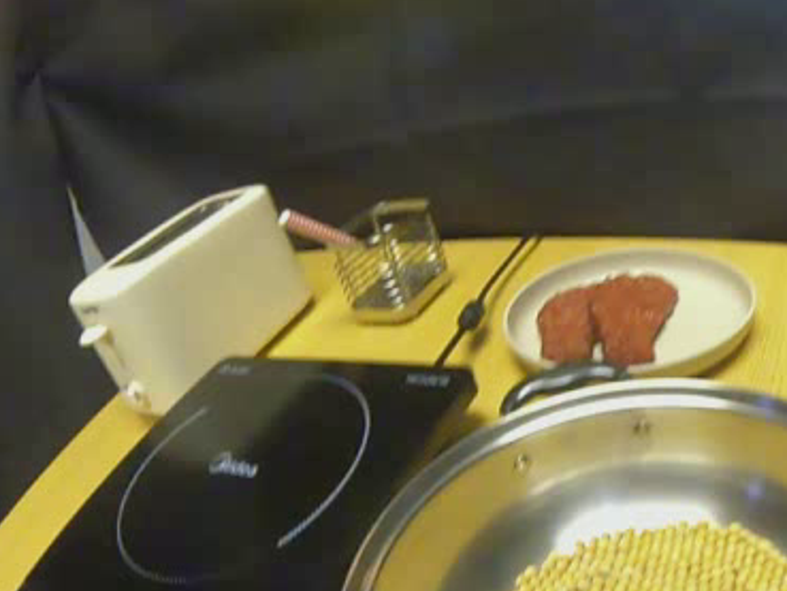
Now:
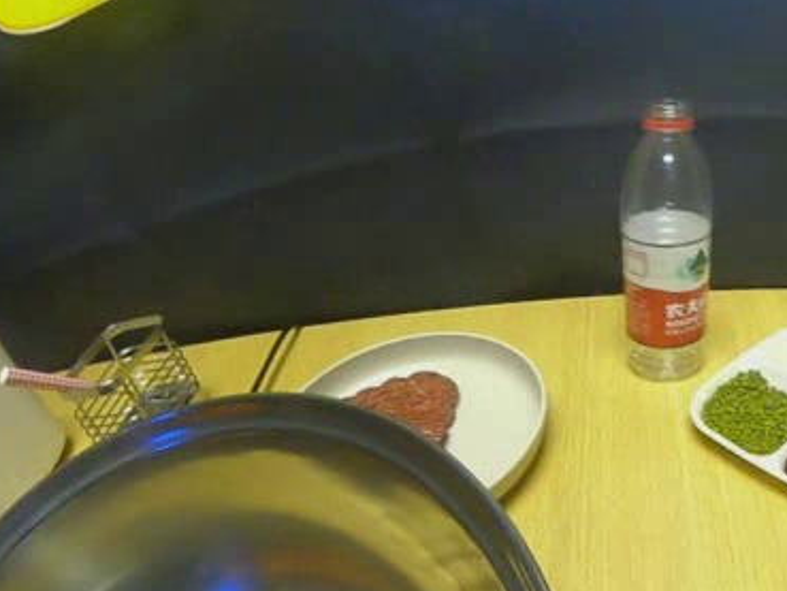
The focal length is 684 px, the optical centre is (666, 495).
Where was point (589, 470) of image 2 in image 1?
[783, 365]
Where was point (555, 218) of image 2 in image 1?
[779, 173]
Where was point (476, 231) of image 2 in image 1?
[711, 178]
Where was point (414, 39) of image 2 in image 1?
[669, 10]
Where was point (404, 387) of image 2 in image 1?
[633, 283]
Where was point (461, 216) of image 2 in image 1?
[700, 164]
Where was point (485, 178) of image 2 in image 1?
[724, 133]
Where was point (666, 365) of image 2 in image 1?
out of view
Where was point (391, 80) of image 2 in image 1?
[650, 40]
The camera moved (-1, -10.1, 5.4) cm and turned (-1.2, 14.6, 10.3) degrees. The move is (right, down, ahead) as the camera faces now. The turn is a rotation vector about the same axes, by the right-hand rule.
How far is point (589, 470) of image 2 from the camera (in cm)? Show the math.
Match in image 1: (783, 365)
Lens distortion: too large to triangulate
Depth by eye ≈ 45.4 cm
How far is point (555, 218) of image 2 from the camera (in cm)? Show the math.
Match in image 1: (779, 173)
Lens distortion: too large to triangulate
Depth by eye ≈ 54.7 cm
